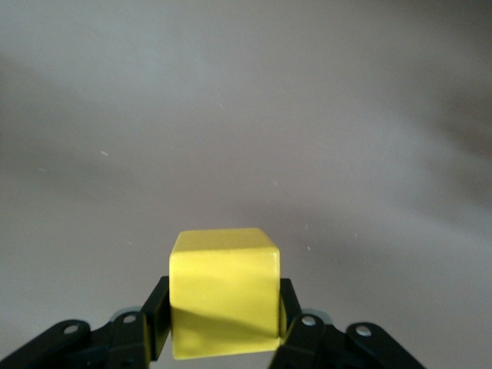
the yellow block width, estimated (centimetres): 5.0
